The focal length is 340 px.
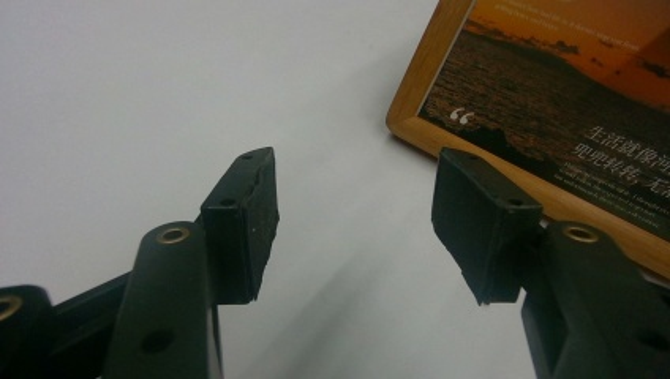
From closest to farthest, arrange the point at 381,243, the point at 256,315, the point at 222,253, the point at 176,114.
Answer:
the point at 222,253 → the point at 256,315 → the point at 381,243 → the point at 176,114

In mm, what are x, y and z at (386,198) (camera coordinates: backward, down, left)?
(-169, 5, -26)

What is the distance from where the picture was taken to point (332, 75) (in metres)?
0.23

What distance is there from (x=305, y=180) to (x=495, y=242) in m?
0.11

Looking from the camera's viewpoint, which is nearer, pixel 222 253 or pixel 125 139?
pixel 222 253

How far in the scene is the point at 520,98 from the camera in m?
0.16

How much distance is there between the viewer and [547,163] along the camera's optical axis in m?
0.17

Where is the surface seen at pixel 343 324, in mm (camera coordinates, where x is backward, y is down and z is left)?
(-127, 51, -4)

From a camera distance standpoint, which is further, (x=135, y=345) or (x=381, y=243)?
(x=381, y=243)

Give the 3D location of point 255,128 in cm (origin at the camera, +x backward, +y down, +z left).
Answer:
(-18.8, -3.3, 4.3)

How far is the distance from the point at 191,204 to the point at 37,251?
2.25 inches

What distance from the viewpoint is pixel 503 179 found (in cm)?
8.4

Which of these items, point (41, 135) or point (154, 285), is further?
point (41, 135)

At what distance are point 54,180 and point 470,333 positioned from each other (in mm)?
186

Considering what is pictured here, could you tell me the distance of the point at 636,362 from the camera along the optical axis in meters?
0.05

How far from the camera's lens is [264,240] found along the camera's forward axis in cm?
9.3

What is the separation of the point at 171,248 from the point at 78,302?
0.02 m

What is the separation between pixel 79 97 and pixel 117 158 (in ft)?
0.18

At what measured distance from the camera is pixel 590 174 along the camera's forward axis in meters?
0.16

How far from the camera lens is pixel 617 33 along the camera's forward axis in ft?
0.45

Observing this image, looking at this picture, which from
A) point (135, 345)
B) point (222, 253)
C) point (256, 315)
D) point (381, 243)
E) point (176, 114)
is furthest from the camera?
point (176, 114)

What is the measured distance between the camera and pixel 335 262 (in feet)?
0.47

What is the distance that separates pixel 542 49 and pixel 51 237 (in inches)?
8.61
